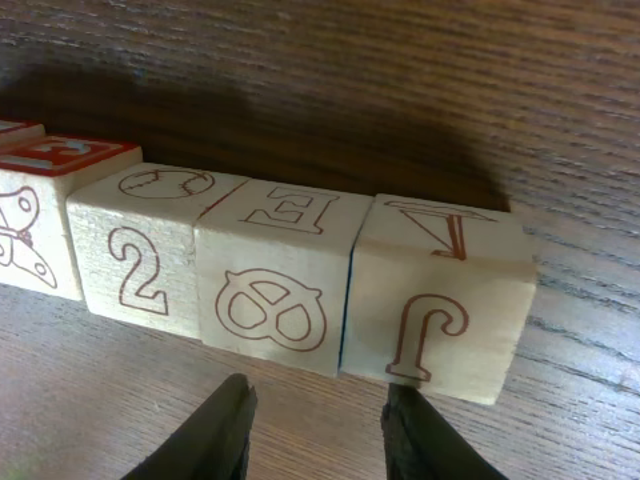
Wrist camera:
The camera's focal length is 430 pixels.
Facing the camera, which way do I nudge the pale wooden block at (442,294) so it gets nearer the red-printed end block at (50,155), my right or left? right
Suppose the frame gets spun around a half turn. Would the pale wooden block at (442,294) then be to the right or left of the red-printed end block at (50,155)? left
